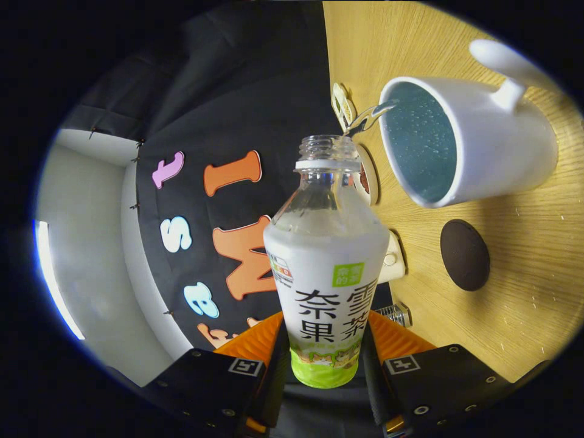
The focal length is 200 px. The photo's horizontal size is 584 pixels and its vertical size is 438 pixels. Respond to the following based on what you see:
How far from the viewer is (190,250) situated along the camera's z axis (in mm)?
872

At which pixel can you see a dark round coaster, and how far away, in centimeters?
[465,255], 15.2 centimeters

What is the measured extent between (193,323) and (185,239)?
591mm

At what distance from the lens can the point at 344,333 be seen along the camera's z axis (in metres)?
0.086

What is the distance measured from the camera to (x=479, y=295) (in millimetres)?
125

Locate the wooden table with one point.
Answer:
(539, 274)

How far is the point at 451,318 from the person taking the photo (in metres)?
0.183

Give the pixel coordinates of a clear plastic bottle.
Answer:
[326,267]

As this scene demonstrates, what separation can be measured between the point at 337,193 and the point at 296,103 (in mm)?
880

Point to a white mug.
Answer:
(477, 145)

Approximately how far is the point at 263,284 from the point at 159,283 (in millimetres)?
797

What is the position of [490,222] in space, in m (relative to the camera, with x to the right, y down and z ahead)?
(0.170, 0.001, 0.108)

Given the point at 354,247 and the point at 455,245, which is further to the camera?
the point at 455,245

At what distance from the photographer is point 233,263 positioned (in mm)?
801

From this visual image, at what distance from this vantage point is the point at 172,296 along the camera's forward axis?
0.962 m

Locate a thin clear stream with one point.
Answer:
(369,117)

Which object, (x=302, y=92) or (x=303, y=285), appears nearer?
(x=303, y=285)

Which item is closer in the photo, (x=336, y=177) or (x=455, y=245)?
(x=336, y=177)

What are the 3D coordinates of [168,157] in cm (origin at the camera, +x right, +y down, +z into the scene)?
(-75.6, -42.0, 96.7)

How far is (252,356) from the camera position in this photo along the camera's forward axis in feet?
0.253

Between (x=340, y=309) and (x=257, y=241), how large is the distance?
2.304 ft

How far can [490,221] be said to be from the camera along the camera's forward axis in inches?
4.25
